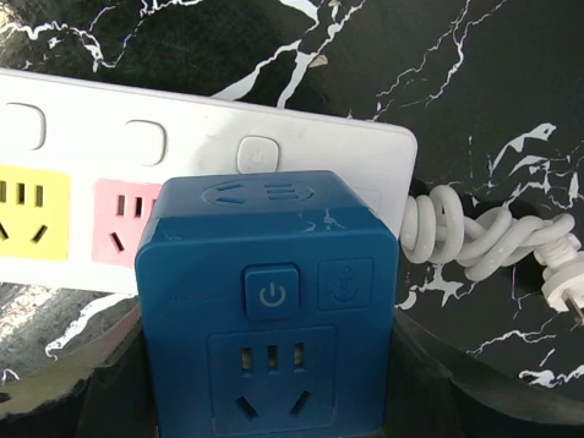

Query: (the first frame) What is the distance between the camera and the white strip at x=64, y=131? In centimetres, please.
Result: 16.7 centimeters
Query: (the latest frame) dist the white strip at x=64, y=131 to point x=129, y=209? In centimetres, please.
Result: 3.5 centimeters
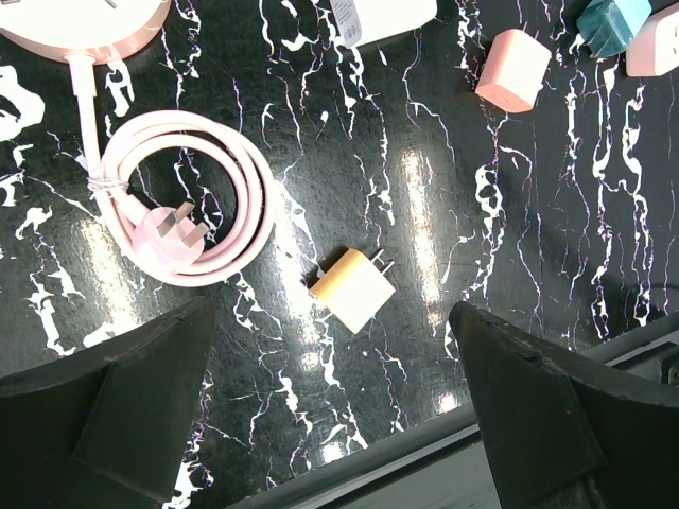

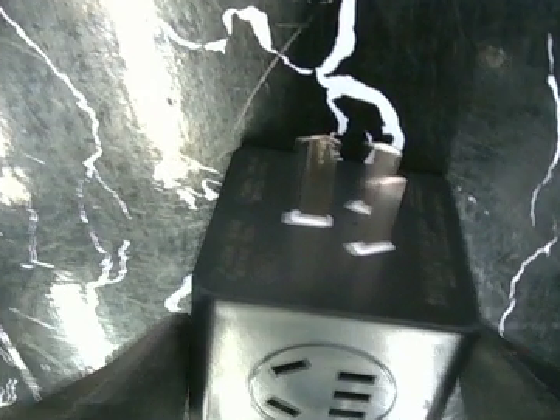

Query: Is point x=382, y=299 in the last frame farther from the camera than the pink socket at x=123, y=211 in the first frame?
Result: no
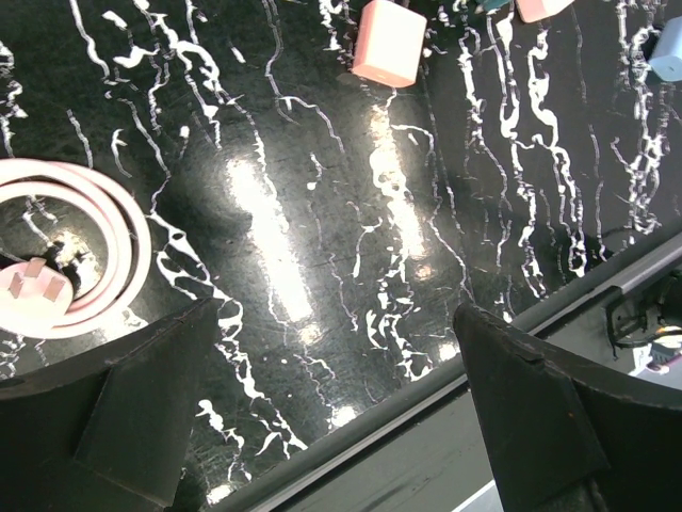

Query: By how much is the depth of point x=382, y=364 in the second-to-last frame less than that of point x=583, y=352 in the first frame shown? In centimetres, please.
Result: 13.3 centimeters
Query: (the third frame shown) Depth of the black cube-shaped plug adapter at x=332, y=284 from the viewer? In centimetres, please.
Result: 12.2 centimeters
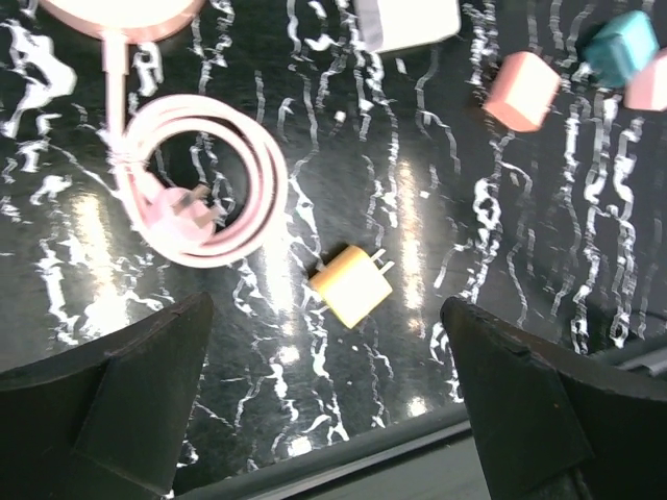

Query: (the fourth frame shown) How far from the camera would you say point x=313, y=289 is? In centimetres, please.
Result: 31.4 centimeters
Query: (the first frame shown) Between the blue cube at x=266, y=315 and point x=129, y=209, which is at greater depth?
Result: point x=129, y=209
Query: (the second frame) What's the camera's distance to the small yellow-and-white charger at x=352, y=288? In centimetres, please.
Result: 27.6 centimeters
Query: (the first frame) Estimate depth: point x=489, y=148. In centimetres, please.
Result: 22.2 centimeters
